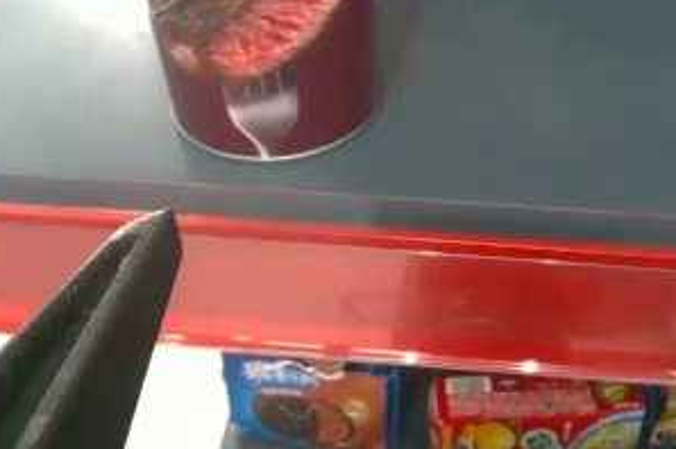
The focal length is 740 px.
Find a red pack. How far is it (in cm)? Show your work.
Position in the image: (520, 425)
Edge pixels: (432, 426), (640, 426)
Span in pixels = 640 - 432 = 208 px
True span ≈ 15.9 cm
Depth = focal length · true span / span in pixels = 740 · 15.9 / 208 = 56.6 cm
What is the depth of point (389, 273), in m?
0.215
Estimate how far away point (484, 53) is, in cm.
26.1
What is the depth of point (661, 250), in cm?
21.0
